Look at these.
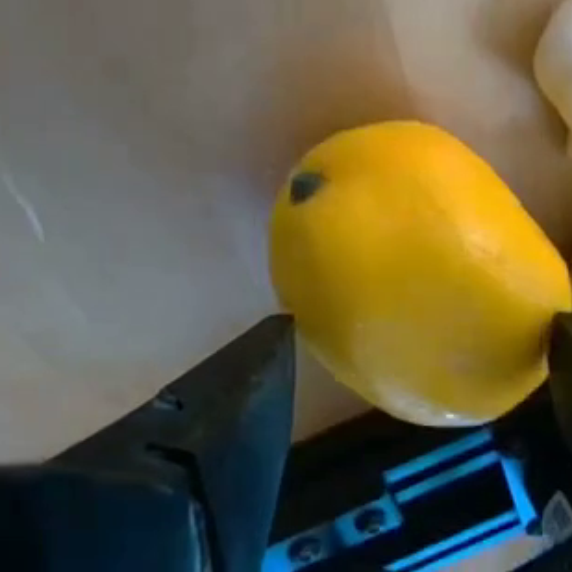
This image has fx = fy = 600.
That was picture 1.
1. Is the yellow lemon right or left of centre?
Right.
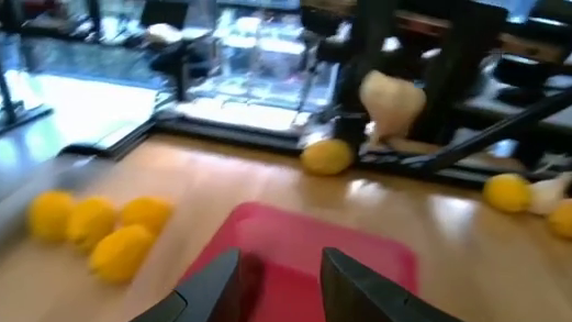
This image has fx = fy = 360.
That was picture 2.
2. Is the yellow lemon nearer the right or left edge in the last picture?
Left.
